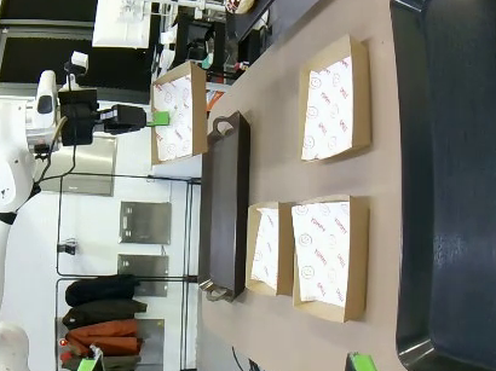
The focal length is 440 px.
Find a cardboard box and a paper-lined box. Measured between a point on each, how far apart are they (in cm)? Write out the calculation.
Cardboard box: at (352, 309), depth ≈ 47.9 cm
Paper-lined box: at (330, 222), depth ≈ 51.6 cm
Difference across the image ≈ 10.2 cm
Depth difference = 51.6 - 47.9 = 3.7 cm
Total distance = sqrt(difference across the image^2 + depth difference^2) = sqrt(10.2^2 + 3.7^2) = 10.9 cm
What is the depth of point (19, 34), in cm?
395.7
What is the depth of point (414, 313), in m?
0.376
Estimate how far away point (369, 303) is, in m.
0.474
